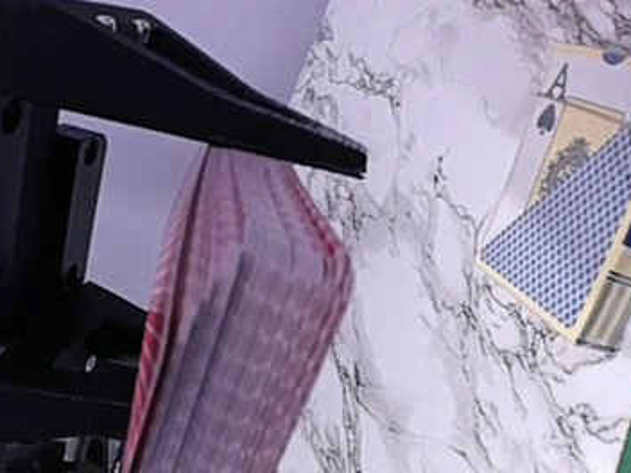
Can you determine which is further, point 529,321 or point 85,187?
point 529,321

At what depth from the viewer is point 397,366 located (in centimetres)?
30.2

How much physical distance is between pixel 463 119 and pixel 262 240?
24.9cm

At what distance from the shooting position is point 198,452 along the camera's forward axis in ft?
0.231

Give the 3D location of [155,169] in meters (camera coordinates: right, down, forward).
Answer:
(-0.157, -0.067, 0.590)

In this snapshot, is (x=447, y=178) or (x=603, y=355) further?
(x=447, y=178)

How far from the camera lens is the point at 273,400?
0.068m

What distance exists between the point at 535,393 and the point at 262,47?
0.417 m

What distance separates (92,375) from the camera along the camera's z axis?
0.143 m

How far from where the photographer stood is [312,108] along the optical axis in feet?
1.582

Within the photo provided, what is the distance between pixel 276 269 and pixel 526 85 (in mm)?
227

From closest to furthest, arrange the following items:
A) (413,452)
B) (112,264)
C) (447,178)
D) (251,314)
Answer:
(251,314) → (413,452) → (447,178) → (112,264)

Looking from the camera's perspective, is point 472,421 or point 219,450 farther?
point 472,421

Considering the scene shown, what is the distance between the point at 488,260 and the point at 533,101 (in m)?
0.075

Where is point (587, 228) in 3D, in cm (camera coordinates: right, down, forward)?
(8.8, -0.3, 18.7)

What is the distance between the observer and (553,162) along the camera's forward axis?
20.7 centimetres

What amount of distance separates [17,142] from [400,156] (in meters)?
0.249

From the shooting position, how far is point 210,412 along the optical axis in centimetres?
6.9

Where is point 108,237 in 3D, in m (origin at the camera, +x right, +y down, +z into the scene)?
(-0.216, 0.000, 0.620)

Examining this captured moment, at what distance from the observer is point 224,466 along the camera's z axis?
7.1 centimetres

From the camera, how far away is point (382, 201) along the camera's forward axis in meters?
0.352

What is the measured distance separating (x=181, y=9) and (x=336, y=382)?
0.346 m

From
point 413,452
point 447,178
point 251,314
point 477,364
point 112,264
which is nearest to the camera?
point 251,314
